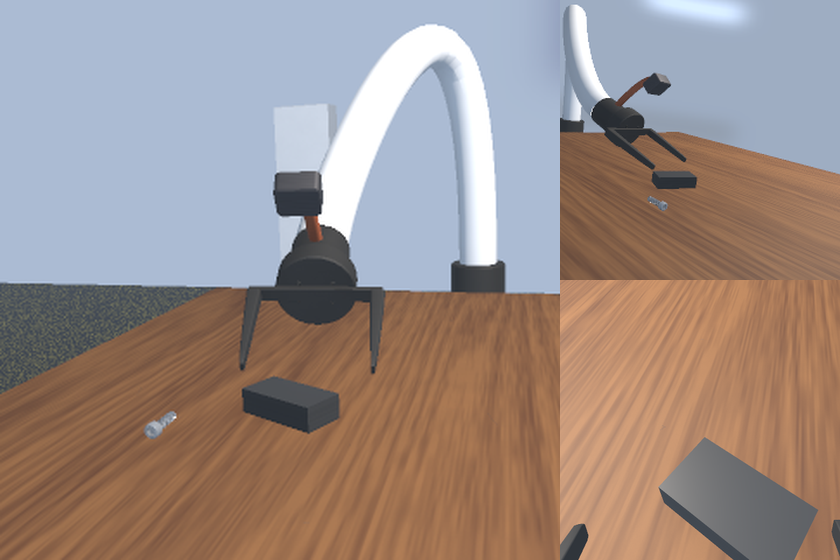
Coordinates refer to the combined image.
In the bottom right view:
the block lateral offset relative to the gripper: 0.5 inches right.
